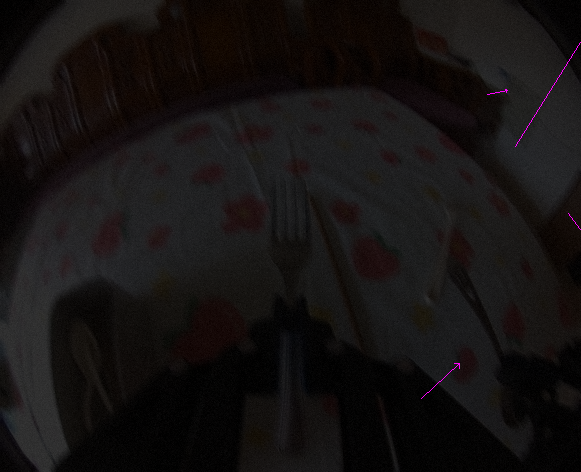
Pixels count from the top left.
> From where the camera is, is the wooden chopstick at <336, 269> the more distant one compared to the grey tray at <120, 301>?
yes
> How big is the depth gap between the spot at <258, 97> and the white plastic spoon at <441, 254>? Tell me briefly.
Depth difference is 19.7 in.
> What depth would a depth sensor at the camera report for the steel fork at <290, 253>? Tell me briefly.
Its depth is about 5.7 in.
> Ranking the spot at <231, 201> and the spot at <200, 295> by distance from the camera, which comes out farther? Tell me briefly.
The spot at <231, 201> is more distant.
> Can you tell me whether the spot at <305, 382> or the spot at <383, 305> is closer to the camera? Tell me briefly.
The spot at <305, 382> is in front.
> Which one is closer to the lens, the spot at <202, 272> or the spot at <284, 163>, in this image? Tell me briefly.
Should be the spot at <202, 272>.
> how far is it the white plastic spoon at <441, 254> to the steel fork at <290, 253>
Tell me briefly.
The distance is about 6.6 in.
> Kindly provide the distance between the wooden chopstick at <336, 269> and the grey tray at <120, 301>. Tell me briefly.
Estimated: 7.6 in.
